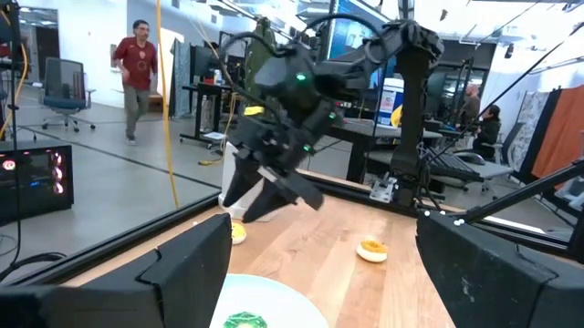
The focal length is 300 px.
am i right that point (518, 255) is further from camera than point (283, 113)
A: No
B: Yes
Answer: A
am i right that point (519, 110) is further from camera than point (364, 141)
A: Yes
B: No
Answer: A
am i right that point (561, 58) is further from camera than point (81, 209)
A: Yes
B: No
Answer: A
Can you tell how far point (368, 134) is from the camera?
A: 2.429 m
B: 0.232 m
C: 1.110 m
D: 0.507 m
Answer: C
If I drew a straight line from point (518, 255) to point (81, 209), how long would it be?
A: 2.631 m
B: 1.631 m
Answer: A
Distance of point (283, 113) relative to point (368, 134)?
A: 1.580 m
B: 0.766 m
C: 0.533 m
D: 1.100 m
Answer: B
